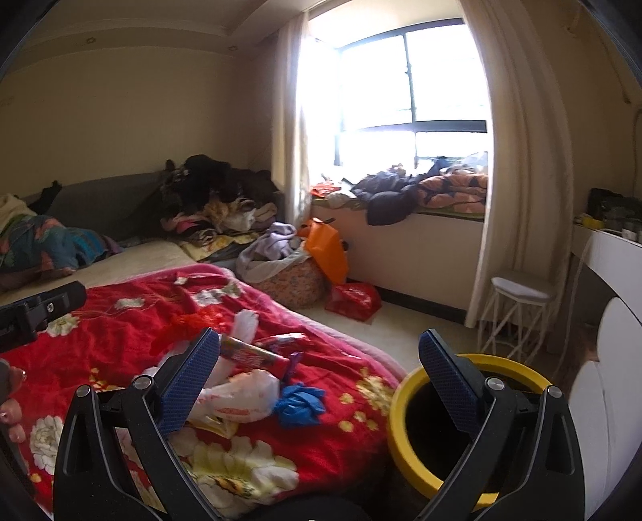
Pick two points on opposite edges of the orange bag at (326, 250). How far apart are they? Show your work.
Physical size ≈ 24.0 cm
Edge pixels: (314, 260), (341, 240)
Size in the image = √((341 − 314)² + (260 − 240)²) = 34 px
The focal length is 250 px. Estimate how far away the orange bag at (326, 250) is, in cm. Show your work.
Distance from the camera = focal length × physical size / size in the image = 250 × 24.0 / 34 = 176.5 cm
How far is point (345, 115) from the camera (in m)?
2.415
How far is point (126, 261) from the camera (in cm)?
109.3
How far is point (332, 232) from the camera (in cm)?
167.0
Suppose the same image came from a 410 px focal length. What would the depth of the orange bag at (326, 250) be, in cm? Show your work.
Distance from the camera = focal length × physical size / size in the image = 410 × 24.0 / 34 = 289.4 cm
